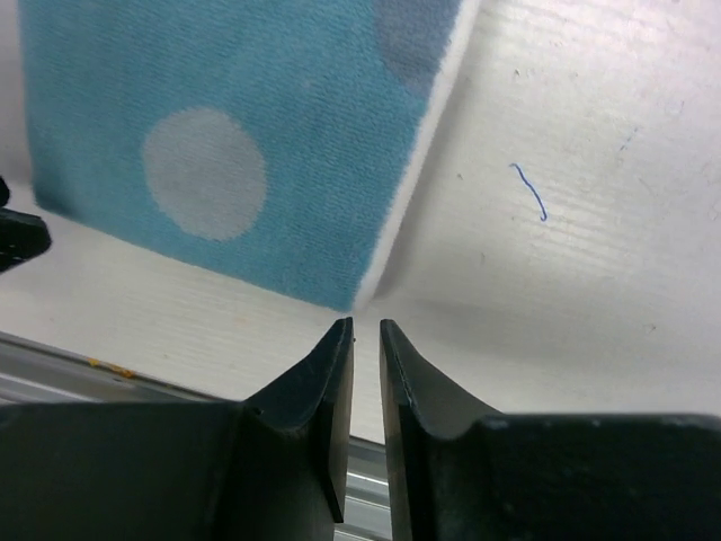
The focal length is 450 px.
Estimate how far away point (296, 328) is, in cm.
19.5
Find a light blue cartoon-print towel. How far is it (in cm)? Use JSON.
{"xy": [241, 138], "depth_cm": 14.2}
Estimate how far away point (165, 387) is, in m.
0.222
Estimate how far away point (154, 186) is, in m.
0.155
